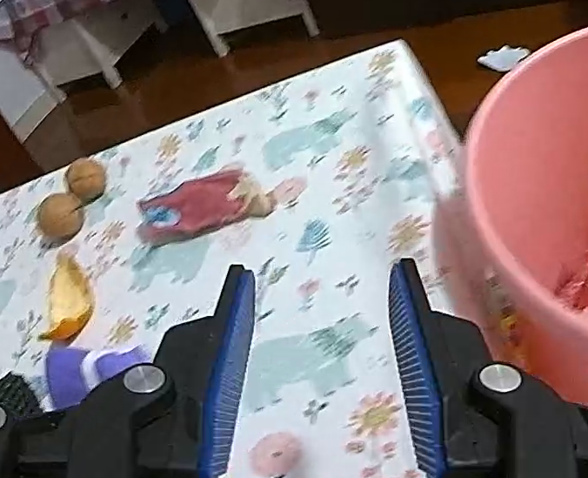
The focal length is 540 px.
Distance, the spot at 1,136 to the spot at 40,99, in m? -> About 1.073 meters
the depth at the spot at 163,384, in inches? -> About 3.3 inches
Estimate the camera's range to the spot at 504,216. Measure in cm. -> About 25.0 centimeters
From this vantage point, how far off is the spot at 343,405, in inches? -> About 8.7 inches
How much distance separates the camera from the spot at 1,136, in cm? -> About 116.9 centimeters
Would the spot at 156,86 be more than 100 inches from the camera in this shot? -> No
